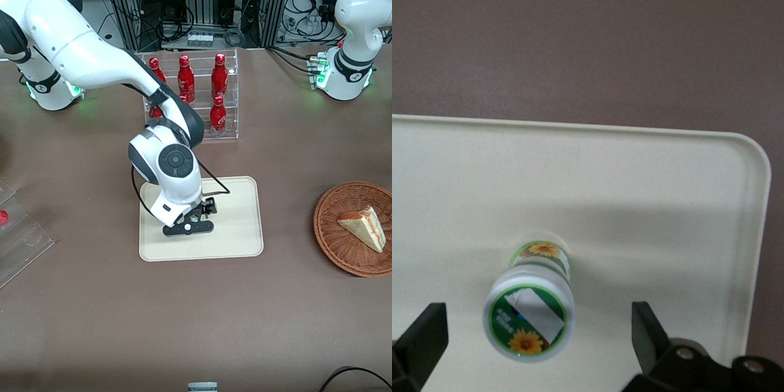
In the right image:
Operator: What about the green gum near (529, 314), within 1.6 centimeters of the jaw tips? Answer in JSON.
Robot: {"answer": false}
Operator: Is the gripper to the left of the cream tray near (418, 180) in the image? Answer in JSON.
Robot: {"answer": false}
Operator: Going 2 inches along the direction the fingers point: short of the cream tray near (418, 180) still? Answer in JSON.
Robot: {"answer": true}
